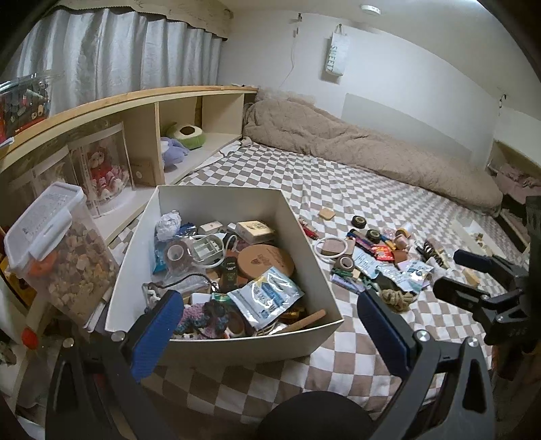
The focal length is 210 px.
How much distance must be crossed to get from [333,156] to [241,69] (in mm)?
876

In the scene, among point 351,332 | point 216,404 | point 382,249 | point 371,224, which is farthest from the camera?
point 371,224

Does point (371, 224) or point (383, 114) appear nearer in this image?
point (371, 224)

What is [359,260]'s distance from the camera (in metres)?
0.456

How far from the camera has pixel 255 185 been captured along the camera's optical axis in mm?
691

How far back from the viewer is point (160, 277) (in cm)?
33.4

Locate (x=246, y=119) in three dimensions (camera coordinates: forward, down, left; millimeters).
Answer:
(1050, -641, 126)

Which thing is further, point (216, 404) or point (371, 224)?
point (371, 224)

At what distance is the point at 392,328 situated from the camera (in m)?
0.072

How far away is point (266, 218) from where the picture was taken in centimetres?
47.1

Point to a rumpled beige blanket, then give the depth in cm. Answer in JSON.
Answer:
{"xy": [355, 149], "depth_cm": 102.0}

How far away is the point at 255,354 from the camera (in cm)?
22.3

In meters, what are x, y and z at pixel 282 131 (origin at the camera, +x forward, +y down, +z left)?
(1.011, -0.533, -0.072)

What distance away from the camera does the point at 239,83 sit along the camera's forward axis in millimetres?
1155

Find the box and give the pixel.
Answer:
[306,237]

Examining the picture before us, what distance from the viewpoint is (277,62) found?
1028mm

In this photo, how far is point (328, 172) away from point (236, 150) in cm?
43.6

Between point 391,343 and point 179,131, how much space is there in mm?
920

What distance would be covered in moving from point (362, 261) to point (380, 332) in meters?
0.411
